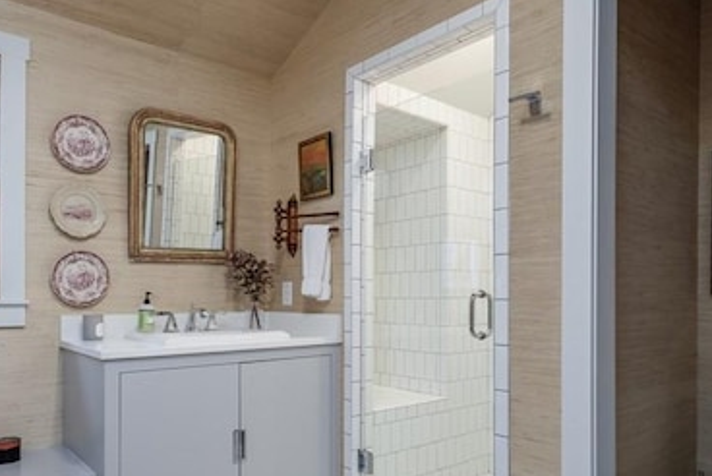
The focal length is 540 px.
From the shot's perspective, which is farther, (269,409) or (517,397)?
(269,409)

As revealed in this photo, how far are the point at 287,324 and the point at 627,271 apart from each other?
164 centimetres

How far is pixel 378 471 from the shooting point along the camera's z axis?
252cm

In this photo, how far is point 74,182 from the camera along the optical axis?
2.48m

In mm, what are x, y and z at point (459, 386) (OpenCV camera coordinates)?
(526, 775, 2762)

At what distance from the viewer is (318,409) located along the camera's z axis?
2.53m

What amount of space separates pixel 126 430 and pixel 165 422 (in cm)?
15

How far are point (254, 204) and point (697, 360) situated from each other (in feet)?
7.76

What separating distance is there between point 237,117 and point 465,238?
1.43 meters

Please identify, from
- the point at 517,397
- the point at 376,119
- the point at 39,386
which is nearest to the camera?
the point at 517,397

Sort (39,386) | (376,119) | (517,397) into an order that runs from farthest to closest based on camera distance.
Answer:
(376,119) → (39,386) → (517,397)

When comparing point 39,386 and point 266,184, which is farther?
point 266,184

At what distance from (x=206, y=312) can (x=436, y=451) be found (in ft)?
4.69

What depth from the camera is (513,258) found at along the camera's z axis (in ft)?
6.46

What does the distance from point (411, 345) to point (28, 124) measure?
2.06m

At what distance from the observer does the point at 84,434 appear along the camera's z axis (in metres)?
2.04

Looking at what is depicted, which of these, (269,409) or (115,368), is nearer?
(115,368)

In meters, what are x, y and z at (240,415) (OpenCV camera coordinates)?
(-0.51, 0.78, 2.25)

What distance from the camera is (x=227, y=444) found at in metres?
2.19

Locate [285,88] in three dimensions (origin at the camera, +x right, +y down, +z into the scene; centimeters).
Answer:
(-41, -82, 315)

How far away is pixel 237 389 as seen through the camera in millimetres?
2247

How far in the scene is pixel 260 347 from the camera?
2.34 m

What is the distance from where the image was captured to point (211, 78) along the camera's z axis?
2999 millimetres
